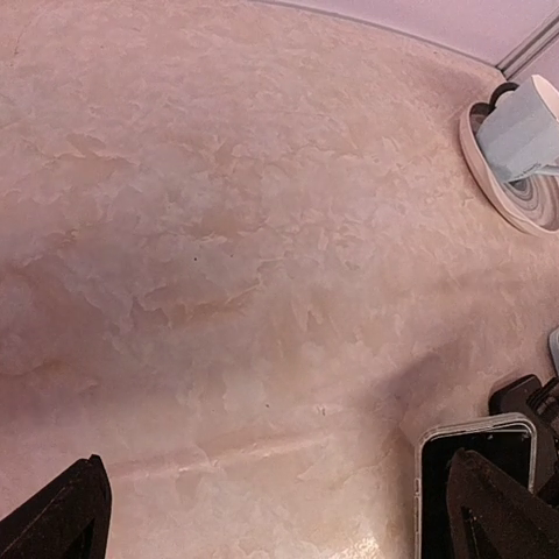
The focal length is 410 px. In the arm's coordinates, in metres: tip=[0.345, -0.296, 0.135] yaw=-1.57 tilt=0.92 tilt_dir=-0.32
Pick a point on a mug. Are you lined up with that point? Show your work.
Mug: pixel (532, 128)
Spot straight below the gripper: (185, 463)
Error right in the image ≈ 0.279 m
Error up in the image ≈ 0.262 m
Image right, in the arm's axes = (cos(yaw), sin(yaw)) = (cos(-1.57), sin(-1.57)) = (0.001, -1.000)
Image up, in the arm's axes = (-sin(yaw), cos(yaw)) = (1.000, 0.001)
Move = error right × image right + error up × image up = 0.279 × (0.001, -1.000) + 0.262 × (1.000, 0.001) = (0.262, -0.279) m
Goal = tip + move = (0.345, -0.296) + (0.262, -0.279) = (0.607, -0.575) m
Distance to move = √(0.262² + (-0.279)²) = 0.383 m
Lined up (within 0.02 m)? 0.383 ≥ 0.02, so no
